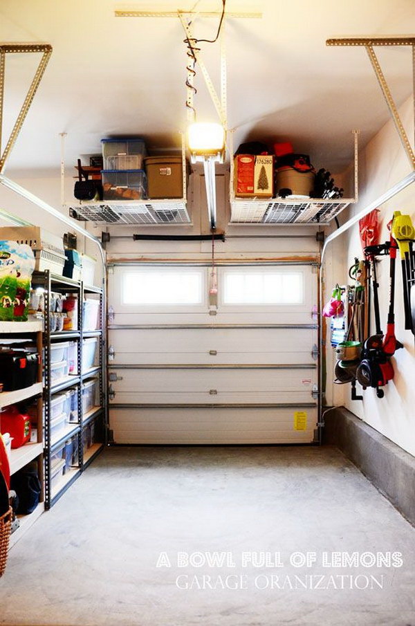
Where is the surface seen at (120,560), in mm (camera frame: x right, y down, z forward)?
(-561, 1600, 2584)

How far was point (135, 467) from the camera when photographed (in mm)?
4285

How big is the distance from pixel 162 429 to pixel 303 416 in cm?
178

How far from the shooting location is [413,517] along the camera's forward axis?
2982 millimetres

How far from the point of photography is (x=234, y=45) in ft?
9.14

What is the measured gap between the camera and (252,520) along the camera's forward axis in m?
3.11

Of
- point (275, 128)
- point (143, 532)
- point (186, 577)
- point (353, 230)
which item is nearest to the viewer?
point (186, 577)

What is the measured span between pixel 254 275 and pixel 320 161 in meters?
1.57

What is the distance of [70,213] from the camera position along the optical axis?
16.6 ft

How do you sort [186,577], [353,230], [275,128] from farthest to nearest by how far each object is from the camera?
[353,230]
[275,128]
[186,577]

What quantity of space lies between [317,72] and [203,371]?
337cm

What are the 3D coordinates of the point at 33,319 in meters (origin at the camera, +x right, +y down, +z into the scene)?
(-1.43, 0.06, 3.28)

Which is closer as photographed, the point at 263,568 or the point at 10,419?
the point at 263,568

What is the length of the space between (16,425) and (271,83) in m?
3.36

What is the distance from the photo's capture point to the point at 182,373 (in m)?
5.04

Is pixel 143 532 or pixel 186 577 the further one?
pixel 143 532

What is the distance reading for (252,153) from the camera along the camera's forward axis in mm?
4016

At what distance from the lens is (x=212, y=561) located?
2.58 m

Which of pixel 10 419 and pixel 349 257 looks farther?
pixel 349 257

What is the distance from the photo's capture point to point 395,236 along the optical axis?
3.19 m

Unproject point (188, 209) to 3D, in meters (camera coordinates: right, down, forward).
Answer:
(-0.24, -1.31, 5.05)

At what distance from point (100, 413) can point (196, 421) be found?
1.20 meters

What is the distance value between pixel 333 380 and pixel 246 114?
3278 millimetres
